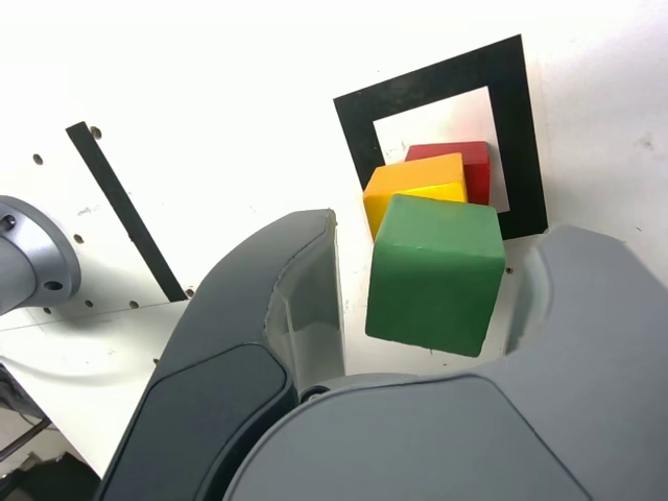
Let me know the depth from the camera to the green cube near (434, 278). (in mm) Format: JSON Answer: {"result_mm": 126}
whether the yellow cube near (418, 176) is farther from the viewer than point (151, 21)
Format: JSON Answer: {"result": false}
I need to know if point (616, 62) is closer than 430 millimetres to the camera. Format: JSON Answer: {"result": true}
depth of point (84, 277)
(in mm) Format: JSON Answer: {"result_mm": 352}
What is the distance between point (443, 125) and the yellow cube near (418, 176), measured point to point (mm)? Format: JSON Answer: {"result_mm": 67}
